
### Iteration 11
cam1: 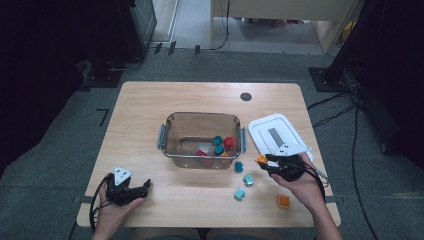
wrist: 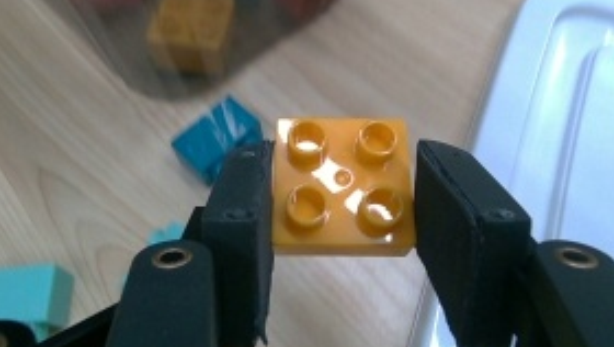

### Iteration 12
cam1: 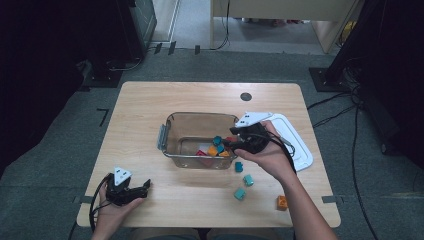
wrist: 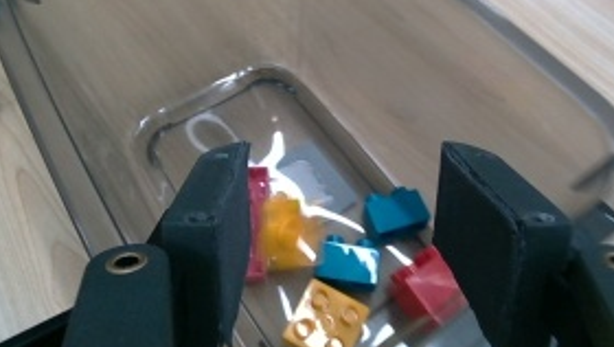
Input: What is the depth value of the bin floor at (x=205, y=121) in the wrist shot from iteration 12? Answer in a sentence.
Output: The bin floor at (x=205, y=121) in the wrist shot from iteration 12 has a depth from the camera of 0.310 meters.
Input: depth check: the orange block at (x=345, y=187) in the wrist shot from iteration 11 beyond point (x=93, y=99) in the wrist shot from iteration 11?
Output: no
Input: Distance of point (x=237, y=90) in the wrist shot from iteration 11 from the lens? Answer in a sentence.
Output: Relative to the camera, point (x=237, y=90) in the wrist shot from iteration 11 sits at a depth of 0.215 meters.
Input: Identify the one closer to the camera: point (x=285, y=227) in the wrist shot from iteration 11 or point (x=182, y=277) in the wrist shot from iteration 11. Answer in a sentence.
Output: Between point (x=285, y=227) in the wrist shot from iteration 11 and point (x=182, y=277) in the wrist shot from iteration 11, the one closer to the camera is point (x=182, y=277) in the wrist shot from iteration 11.
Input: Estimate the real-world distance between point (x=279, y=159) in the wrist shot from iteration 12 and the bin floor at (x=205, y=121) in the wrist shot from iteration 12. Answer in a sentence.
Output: The straight-line distance between point (x=279, y=159) in the wrist shot from iteration 12 and the bin floor at (x=205, y=121) in the wrist shot from iteration 12 is 0.057 meters.
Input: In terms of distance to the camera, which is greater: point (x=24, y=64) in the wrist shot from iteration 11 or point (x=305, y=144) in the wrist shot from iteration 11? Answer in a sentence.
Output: Of the pair point (x=24, y=64) in the wrist shot from iteration 11 and point (x=305, y=144) in the wrist shot from iteration 11, the one farther out is point (x=24, y=64) in the wrist shot from iteration 11.
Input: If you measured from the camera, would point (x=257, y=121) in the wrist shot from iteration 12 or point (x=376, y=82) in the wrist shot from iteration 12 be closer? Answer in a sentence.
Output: The nearer to the camera, of point (x=257, y=121) in the wrist shot from iteration 12 and point (x=376, y=82) in the wrist shot from iteration 12, is point (x=376, y=82) in the wrist shot from iteration 12.
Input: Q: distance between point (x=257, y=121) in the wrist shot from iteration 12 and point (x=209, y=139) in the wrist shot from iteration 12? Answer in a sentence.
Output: Measured point to point, point (x=257, y=121) in the wrist shot from iteration 12 and point (x=209, y=139) in the wrist shot from iteration 12 are 0.033 meters apart.
